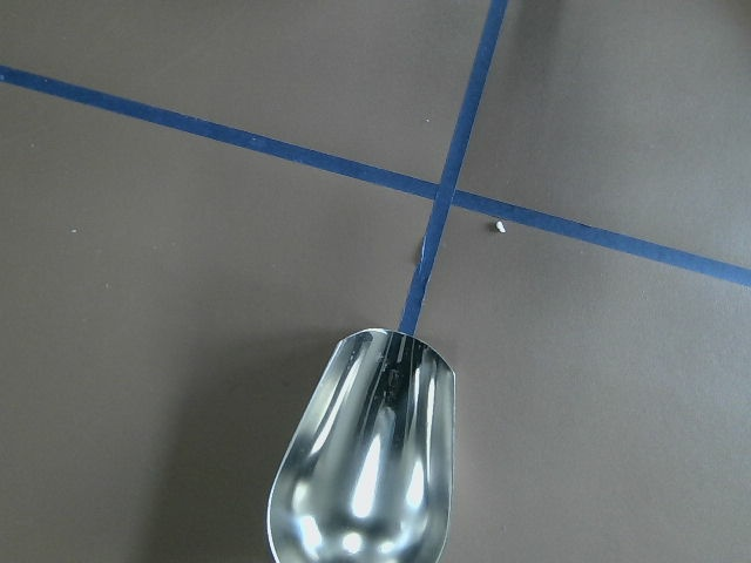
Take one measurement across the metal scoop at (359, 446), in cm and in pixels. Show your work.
Physical size ≈ 9.3 cm
Opposite edges: (290, 445), (452, 448)
Apparent size = sqrt((452 - 290)^2 + (448 - 445)^2) = 162 px
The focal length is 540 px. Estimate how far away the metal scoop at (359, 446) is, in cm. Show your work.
Depth = focal length * physical size / apparent size = 540 * 9.3 / 162 = 31.0 cm
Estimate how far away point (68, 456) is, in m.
0.331
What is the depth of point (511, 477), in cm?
32.8
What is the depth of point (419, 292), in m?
0.332
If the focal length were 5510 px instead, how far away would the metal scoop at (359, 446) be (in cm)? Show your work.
Depth = focal length * physical size / apparent size = 5510 * 9.3 / 162 = 316.3 cm
